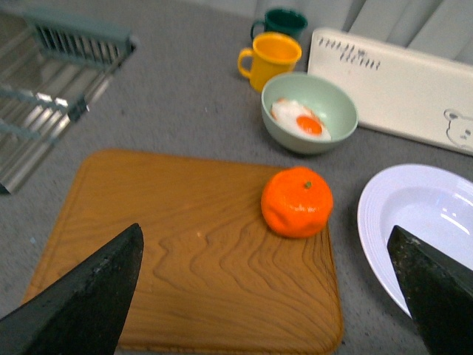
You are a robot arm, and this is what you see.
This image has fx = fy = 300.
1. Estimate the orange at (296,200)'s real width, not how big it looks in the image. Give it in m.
0.075
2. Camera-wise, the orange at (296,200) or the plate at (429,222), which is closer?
orange
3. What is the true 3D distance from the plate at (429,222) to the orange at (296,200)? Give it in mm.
210
